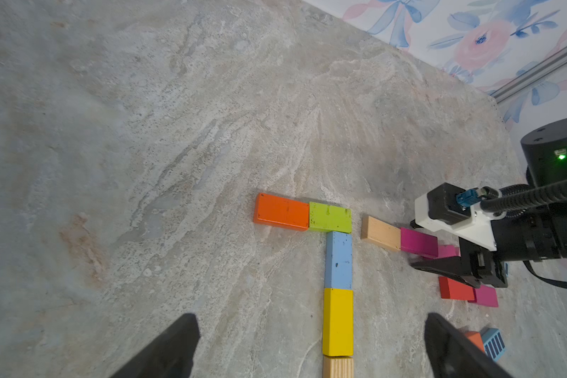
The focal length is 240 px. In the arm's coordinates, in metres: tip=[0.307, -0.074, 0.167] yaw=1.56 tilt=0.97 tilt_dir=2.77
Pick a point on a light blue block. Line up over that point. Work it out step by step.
Light blue block: at (339, 241)
Spot straight below the gripper: (234, 308)
Offset right in the image ~ 0.110 m
Offset up in the image ~ 0.065 m
Image right, in the arm's axes = (cos(yaw), sin(yaw)) = (cos(1.56), sin(1.56)) = (0.011, 1.000)
Image up, in the arm's axes = (-sin(yaw), cos(yaw)) = (-1.000, 0.011)
Move = offset right * image right + offset up * image up = 0.110 * (0.011, 1.000) + 0.065 * (-1.000, 0.011) = (-0.064, 0.111) m
New position = tip + move = (0.307, -0.074) + (-0.064, 0.111) = (0.243, 0.037) m
Length of the move = sqrt((-0.064)**2 + 0.111**2) = 0.128 m
Lined up before the move (within 0.02 m)? 0.128 >= 0.02, so no
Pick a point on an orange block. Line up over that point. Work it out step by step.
Orange block: at (280, 212)
Spot straight below the gripper: (234, 308)
Offset right in the image ~ 0.034 m
Offset up in the image ~ 0.088 m
Image right, in the arm's axes = (cos(yaw), sin(yaw)) = (cos(1.56), sin(1.56)) = (0.011, 1.000)
Image up, in the arm's axes = (-sin(yaw), cos(yaw)) = (-1.000, 0.011)
Move = offset right * image right + offset up * image up = 0.034 * (0.011, 1.000) + 0.088 * (-1.000, 0.011) = (-0.088, 0.035) m
New position = tip + move = (0.307, -0.074) + (-0.088, 0.035) = (0.219, -0.039) m
Length of the move = sqrt((-0.088)**2 + 0.035**2) = 0.095 m
Lined up before the move (within 0.02 m)? 0.095 >= 0.02, so no
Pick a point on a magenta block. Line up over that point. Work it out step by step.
Magenta block: at (417, 243)
Spot straight below the gripper: (234, 308)
Offset right in the image ~ 0.245 m
Offset up in the image ~ 0.076 m
Image right, in the arm's axes = (cos(yaw), sin(yaw)) = (cos(1.56), sin(1.56)) = (0.011, 1.000)
Image up, in the arm's axes = (-sin(yaw), cos(yaw)) = (-1.000, 0.011)
Move = offset right * image right + offset up * image up = 0.245 * (0.011, 1.000) + 0.076 * (-1.000, 0.011) = (-0.073, 0.246) m
New position = tip + move = (0.307, -0.074) + (-0.073, 0.246) = (0.234, 0.172) m
Length of the move = sqrt((-0.073)**2 + 0.246**2) = 0.257 m
Lined up before the move (within 0.02 m)? 0.257 >= 0.02, so no
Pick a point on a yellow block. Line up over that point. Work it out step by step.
Yellow block: at (337, 327)
Spot straight below the gripper: (234, 308)
Offset right in the image ~ 0.104 m
Offset up in the image ~ -0.019 m
Image right, in the arm's axes = (cos(yaw), sin(yaw)) = (cos(1.56), sin(1.56)) = (0.011, 1.000)
Image up, in the arm's axes = (-sin(yaw), cos(yaw)) = (-1.000, 0.011)
Move = offset right * image right + offset up * image up = 0.104 * (0.011, 1.000) + (-0.019) * (-1.000, 0.011) = (0.020, 0.104) m
New position = tip + move = (0.307, -0.074) + (0.020, 0.104) = (0.327, 0.030) m
Length of the move = sqrt(0.020**2 + 0.104**2) = 0.106 m
Lined up before the move (within 0.02 m)? 0.106 >= 0.02, so no
